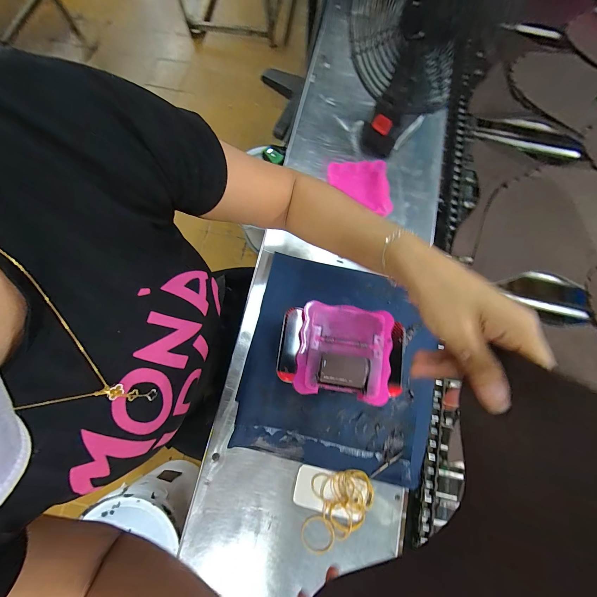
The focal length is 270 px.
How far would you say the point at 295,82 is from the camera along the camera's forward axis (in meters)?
1.41

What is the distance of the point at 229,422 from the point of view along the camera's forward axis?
0.42 m

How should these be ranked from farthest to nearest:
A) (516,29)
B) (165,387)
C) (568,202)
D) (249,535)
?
1. (516,29)
2. (568,202)
3. (249,535)
4. (165,387)

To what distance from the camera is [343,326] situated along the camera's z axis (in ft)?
1.06

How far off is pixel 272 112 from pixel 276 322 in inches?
61.19

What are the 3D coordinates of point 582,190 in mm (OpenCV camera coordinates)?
(553, -211, 533)

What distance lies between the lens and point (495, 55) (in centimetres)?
67.5

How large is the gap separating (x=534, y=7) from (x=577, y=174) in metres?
0.61

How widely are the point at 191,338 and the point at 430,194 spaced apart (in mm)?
498

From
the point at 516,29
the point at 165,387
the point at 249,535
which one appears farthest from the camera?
the point at 516,29

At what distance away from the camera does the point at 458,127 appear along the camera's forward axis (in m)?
0.57

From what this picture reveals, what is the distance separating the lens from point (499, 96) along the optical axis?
0.59m

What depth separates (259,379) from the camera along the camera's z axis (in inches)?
16.55

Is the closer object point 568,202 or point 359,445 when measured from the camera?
point 359,445

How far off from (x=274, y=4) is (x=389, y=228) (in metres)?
2.17

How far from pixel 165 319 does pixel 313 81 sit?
0.59 meters

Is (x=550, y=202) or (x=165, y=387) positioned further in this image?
(x=550, y=202)

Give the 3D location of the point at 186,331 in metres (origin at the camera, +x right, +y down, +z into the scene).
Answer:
(-0.109, 0.032, 0.265)

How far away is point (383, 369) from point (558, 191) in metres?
0.55

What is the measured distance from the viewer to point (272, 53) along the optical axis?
145.0cm

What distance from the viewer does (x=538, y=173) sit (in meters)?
0.53

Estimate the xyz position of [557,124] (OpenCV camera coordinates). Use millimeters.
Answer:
(543, -366, 573)

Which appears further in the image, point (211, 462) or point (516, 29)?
point (516, 29)
